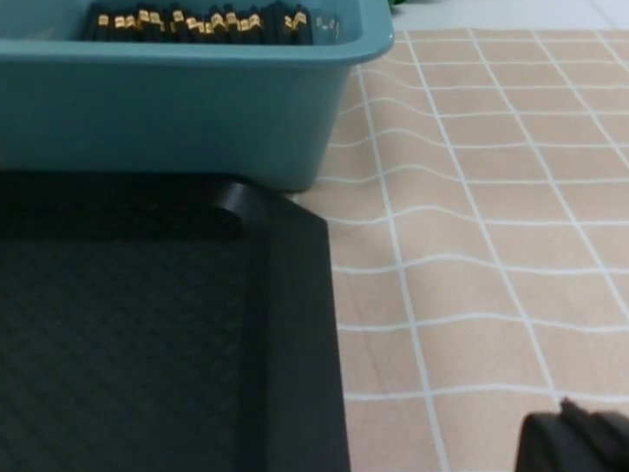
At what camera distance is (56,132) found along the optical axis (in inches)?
15.03

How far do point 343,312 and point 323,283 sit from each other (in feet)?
0.103

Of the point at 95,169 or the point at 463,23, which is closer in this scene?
the point at 95,169

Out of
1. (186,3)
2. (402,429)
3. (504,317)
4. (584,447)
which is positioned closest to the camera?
(584,447)

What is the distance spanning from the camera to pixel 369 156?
455 millimetres

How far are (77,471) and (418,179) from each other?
0.809ft

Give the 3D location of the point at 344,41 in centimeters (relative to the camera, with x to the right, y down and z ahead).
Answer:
(1.6, -10.5, 43.0)

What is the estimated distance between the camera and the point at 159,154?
399 millimetres

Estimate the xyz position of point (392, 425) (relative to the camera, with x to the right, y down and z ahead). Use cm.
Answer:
(3.0, 7.2, 29.8)

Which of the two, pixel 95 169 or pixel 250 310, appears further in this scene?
pixel 95 169

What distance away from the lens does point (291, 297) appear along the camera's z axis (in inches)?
12.41

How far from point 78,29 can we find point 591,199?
0.371m

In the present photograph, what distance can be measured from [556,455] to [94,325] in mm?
265

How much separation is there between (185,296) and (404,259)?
0.107m

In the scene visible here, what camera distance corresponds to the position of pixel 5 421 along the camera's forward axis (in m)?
0.288

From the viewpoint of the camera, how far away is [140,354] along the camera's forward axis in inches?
12.55

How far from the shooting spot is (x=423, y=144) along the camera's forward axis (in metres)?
0.469

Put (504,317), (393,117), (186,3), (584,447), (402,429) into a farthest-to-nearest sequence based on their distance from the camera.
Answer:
1. (186,3)
2. (393,117)
3. (504,317)
4. (402,429)
5. (584,447)

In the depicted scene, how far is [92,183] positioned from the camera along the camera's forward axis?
1.294 ft

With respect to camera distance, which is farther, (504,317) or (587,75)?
(587,75)

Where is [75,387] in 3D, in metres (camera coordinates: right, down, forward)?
(-0.093, 0.059, 0.303)

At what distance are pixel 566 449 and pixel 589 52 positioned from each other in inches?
21.48

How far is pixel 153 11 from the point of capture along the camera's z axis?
59.0 centimetres
